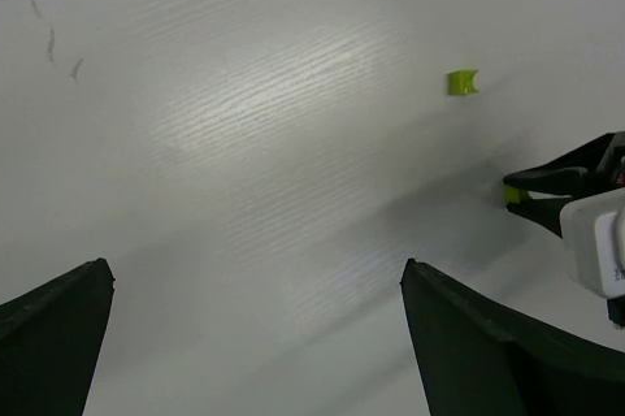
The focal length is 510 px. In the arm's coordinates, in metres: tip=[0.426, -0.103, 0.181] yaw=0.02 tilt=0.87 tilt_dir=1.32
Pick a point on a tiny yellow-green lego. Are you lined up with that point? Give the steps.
Tiny yellow-green lego: at (459, 79)
Spot straight below the gripper: (183, 229)
Gap right in the image ~ 0.192 m
Gap up in the image ~ 0.099 m
Image right, in the arm's axes = (cos(yaw), sin(yaw)) = (cos(0.02), sin(0.02)) = (1.000, 0.020)
Image up, in the arm's axes = (-sin(yaw), cos(yaw)) = (-0.020, 1.000)
Move = gap right * image right + gap up * image up = 0.192 * (1.000, 0.020) + 0.099 * (-0.020, 1.000) = (0.190, 0.103) m
Target = tip + move = (0.426, -0.103) + (0.190, 0.103) = (0.616, 0.000) m
Length of the move = sqrt(0.190**2 + 0.103**2) = 0.216 m
Lined up (within 0.02 m)? 0.216 >= 0.02, so no
